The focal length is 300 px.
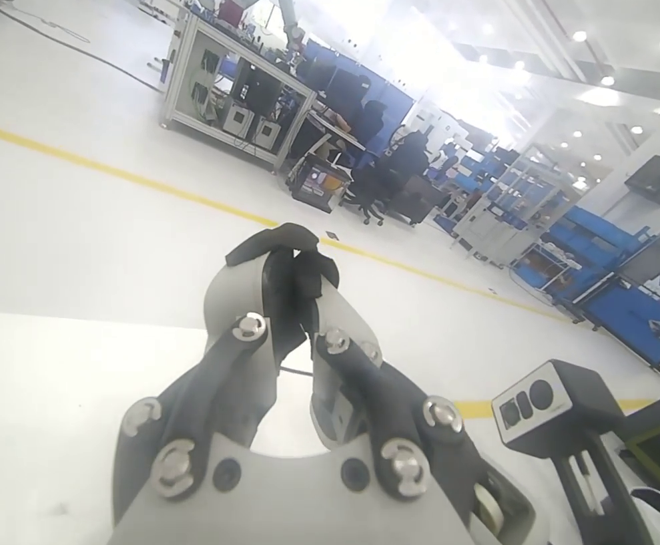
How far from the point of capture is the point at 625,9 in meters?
5.925

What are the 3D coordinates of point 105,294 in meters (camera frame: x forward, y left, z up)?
(1.079, 0.884, -0.083)

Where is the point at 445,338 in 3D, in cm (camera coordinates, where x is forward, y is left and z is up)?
(249.7, -88.9, -51.1)

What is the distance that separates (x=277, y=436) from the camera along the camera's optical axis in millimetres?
361

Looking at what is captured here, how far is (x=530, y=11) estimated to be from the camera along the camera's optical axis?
272.89 inches

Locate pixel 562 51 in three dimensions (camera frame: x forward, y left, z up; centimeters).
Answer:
(724.9, -523.6, 506.1)

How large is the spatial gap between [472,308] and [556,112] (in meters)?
7.036

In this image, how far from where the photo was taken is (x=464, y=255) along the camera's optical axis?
5375 millimetres

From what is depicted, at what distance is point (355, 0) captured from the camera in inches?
275.28

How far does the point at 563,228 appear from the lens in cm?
620.1

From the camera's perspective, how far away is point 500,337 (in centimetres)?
320.5

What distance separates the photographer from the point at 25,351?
266 millimetres

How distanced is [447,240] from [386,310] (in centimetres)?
384.5

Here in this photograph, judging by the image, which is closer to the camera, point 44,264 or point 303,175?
point 44,264

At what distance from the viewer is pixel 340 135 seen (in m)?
3.009

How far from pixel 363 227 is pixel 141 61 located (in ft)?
12.765

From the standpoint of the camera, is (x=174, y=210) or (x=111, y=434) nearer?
(x=111, y=434)

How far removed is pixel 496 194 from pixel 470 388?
477.8 cm

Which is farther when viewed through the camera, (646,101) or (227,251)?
(646,101)

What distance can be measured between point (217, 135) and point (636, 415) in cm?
417.9

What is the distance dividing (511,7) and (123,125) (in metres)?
8.935

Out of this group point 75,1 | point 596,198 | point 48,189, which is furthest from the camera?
point 596,198

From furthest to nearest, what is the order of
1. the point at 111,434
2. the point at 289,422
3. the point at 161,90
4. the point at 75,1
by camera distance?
the point at 75,1 → the point at 161,90 → the point at 289,422 → the point at 111,434
